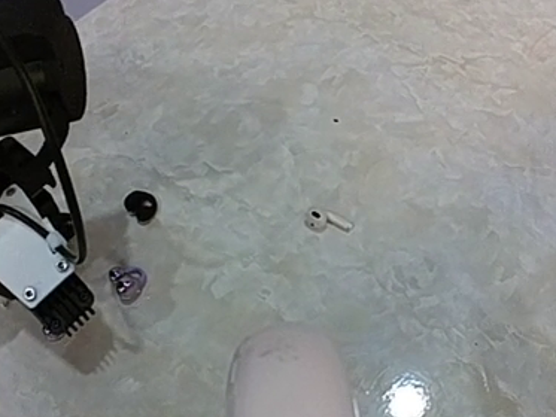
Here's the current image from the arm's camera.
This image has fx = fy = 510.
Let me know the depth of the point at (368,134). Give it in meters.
0.401 m
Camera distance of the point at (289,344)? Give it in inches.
3.2 in
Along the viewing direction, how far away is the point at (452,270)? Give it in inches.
13.1 in
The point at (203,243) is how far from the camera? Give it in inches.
14.6 in
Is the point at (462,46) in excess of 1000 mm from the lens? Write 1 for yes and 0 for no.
0
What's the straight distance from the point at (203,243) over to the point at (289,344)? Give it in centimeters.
29.6 cm
